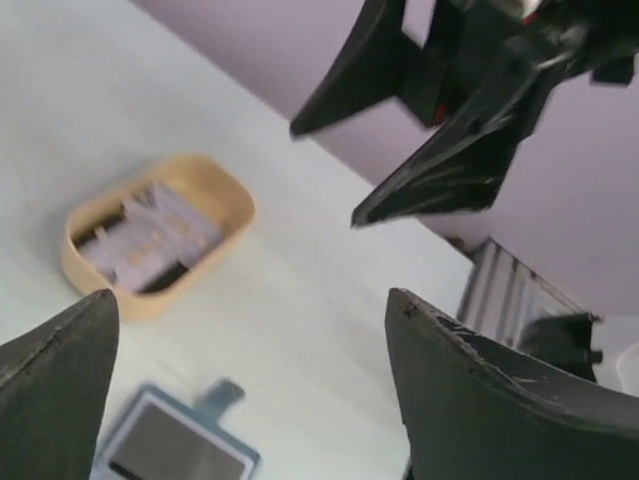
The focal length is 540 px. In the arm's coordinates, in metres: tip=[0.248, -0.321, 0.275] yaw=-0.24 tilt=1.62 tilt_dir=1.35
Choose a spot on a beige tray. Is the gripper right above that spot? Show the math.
Beige tray: pixel (161, 294)
Going straight down, the gripper lands: below the image
Gap right in the image ~ 0.024 m
Gap up in the image ~ 0.163 m
Image right, in the arm's axes = (cos(yaw), sin(yaw)) = (cos(-0.24), sin(-0.24)) = (0.971, -0.238)
Image up, in the arm's axes = (-sin(yaw), cos(yaw)) = (0.238, 0.971)
Move = gap right * image right + gap up * image up = 0.024 * (0.971, -0.238) + 0.163 * (0.238, 0.971) = (0.062, 0.153) m
Target = tip + move = (0.248, -0.321) + (0.062, 0.153) = (0.310, -0.168) m
Distance to move = sqrt(0.062**2 + 0.153**2) = 0.165 m
Lined up (within 0.02 m)? 0.165 >= 0.02, so no
